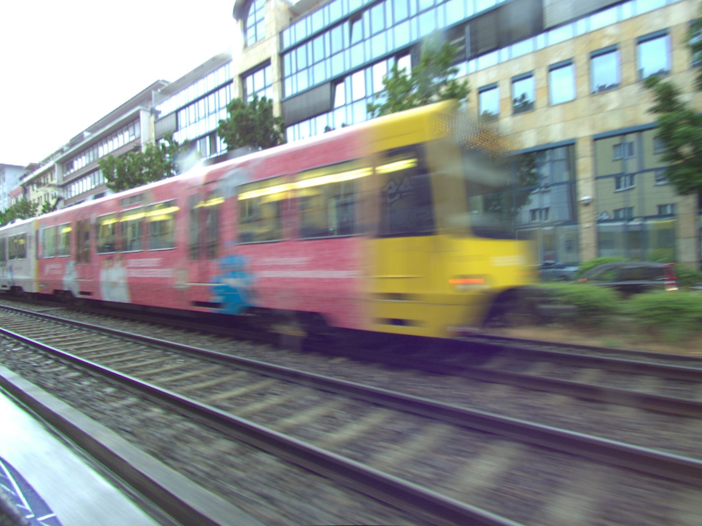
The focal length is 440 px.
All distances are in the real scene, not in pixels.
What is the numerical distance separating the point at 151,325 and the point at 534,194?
32.4ft

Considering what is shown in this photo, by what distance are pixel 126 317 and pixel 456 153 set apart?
449 inches

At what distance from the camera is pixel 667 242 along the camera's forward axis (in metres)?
16.2

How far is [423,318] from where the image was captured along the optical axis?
5.60 m

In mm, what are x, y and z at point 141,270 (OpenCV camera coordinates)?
(-5246, 174, 11043)

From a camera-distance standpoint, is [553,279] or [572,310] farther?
[572,310]

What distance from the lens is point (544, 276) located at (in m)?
5.07

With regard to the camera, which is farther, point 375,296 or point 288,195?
point 288,195

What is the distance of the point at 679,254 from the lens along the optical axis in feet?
52.4

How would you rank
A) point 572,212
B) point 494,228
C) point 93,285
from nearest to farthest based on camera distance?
point 494,228
point 572,212
point 93,285

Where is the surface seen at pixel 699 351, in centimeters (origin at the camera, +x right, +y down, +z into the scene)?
(489, 121, 607)

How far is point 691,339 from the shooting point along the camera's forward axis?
252 inches

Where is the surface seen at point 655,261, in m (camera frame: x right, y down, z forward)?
(8.08, -0.05, 11.50)

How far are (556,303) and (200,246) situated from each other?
6843 millimetres

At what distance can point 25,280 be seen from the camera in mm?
18581

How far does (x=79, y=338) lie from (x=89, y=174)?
54.6 meters

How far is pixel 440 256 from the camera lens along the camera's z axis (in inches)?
213

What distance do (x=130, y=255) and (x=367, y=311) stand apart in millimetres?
7980

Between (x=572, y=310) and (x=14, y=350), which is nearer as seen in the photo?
(x=572, y=310)

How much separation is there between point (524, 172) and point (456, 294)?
1626 millimetres

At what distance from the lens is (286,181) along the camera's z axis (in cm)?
1018

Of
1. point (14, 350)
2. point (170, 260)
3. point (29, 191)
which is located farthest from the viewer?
point (29, 191)

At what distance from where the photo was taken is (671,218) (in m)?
16.1
